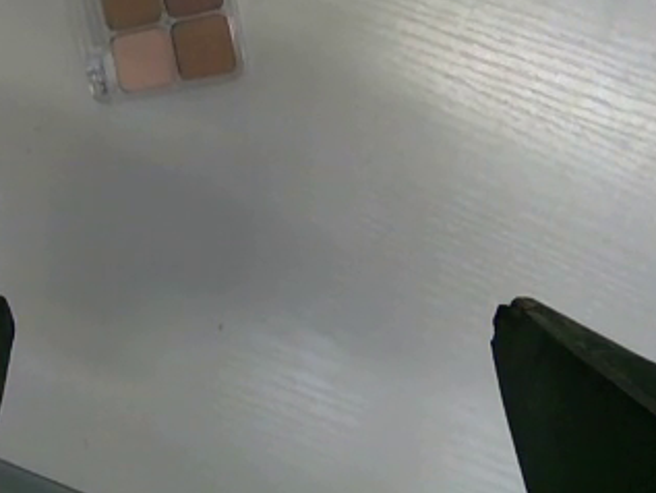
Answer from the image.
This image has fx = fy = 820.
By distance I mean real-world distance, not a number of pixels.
Euclidean point (46, 328)–point (458, 384):
14.9 centimeters
camera range to point (458, 384):
29.3 centimeters
point (576, 220) depth estimate:
27.8 centimeters
depth reading for point (191, 5):
26.1 centimeters
point (164, 479) distance to camera:
30.5 centimeters
sensor-to-point (46, 328) distance:
29.2 centimeters
viewer distance to point (265, 3):
26.2 centimeters
